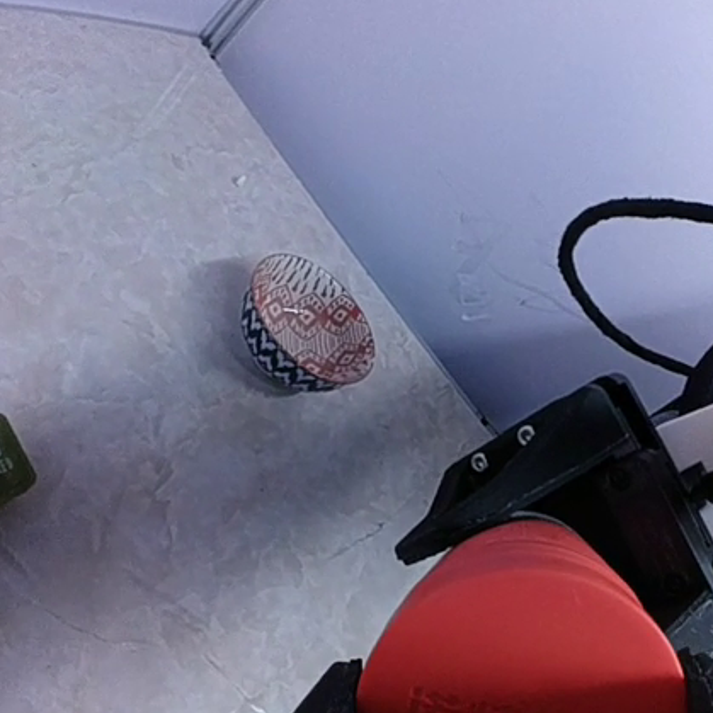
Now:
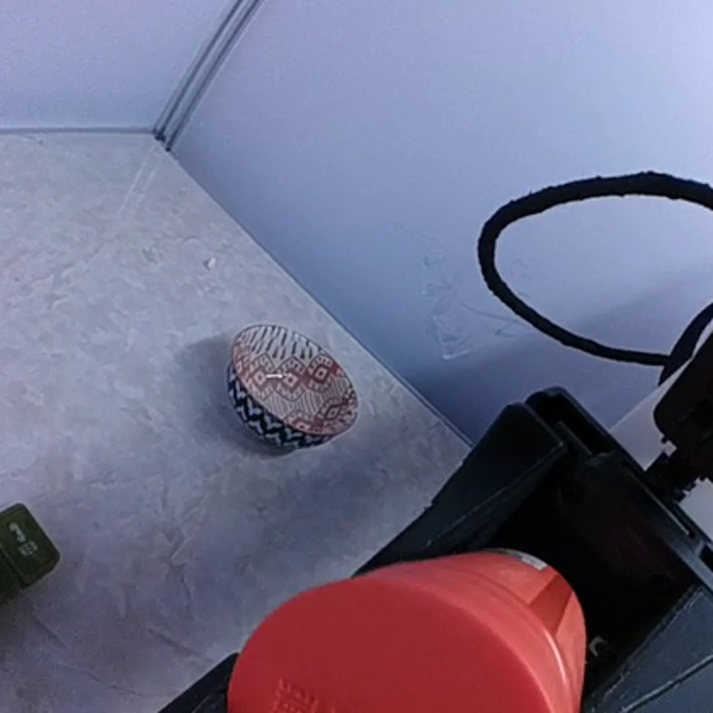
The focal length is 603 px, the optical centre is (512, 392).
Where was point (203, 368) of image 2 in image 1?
[217, 290]
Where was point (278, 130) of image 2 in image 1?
[331, 56]
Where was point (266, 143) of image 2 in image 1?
[316, 67]
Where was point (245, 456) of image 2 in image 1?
[248, 392]
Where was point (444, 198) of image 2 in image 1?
[493, 155]
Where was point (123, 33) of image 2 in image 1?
out of view
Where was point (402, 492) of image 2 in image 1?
[403, 453]
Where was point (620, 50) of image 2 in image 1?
[701, 40]
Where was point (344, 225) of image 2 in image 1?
[383, 165]
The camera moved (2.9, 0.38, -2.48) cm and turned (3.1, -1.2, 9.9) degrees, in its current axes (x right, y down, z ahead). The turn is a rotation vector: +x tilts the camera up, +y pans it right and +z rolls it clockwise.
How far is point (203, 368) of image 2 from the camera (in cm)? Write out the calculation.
Match in image 1: (217, 290)
Lens distortion: too large to triangulate
Depth by eye ≈ 46.4 cm
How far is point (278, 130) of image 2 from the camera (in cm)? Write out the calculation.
Match in image 1: (331, 56)
Lens distortion: too large to triangulate
Depth by eye ≈ 70.8 cm
